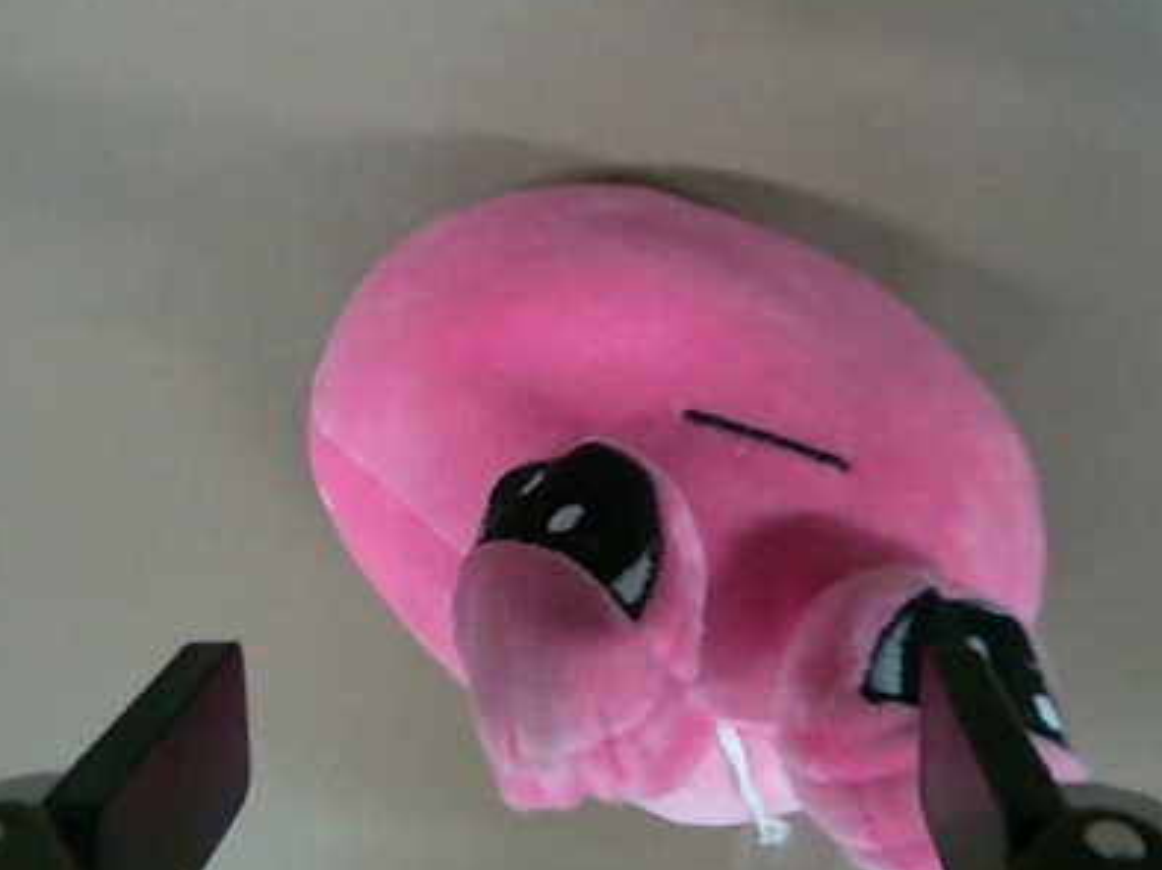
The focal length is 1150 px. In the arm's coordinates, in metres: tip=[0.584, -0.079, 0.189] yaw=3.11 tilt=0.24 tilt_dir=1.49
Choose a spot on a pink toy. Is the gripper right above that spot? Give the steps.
Pink toy: pixel (676, 488)
Spot straight below the gripper: (598, 563)
Gap right in the image ≈ 0.015 m
Gap up in the image ≈ 0.002 m
Image right, in the arm's axes = (cos(yaw), sin(yaw)) = (cos(3.11), sin(3.11)) = (-1.000, 0.032)
Image up, in the arm's axes = (-sin(yaw), cos(yaw)) = (-0.032, -1.000)
Move = gap right × image right + gap up × image up = 0.015 × (-1.000, 0.032) + 0.002 × (-0.032, -1.000) = (-0.015, -0.002) m
New position = tip + move = (0.584, -0.079) + (-0.015, -0.002) = (0.569, -0.081) m
Length of the move = √((-0.015)² + (-0.002)²) = 0.015 m
Lined up (within 0.02 m)? 0.015 < 0.02, so yes
